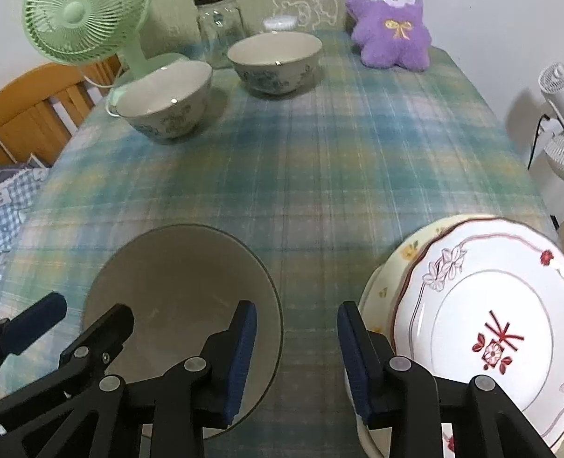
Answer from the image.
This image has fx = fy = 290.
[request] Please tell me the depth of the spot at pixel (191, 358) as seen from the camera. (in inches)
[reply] 3.1 inches
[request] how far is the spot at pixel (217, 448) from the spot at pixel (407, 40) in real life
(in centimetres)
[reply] 54.5 centimetres
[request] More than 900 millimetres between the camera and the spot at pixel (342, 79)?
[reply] No
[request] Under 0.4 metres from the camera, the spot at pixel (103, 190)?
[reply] Yes
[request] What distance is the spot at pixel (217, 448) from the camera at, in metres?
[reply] 0.157 metres
